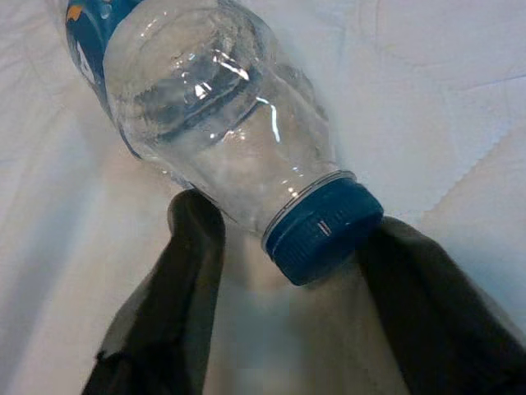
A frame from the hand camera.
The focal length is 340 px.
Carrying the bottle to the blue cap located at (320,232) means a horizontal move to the right in the frame.
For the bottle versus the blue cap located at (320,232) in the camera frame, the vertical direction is up.
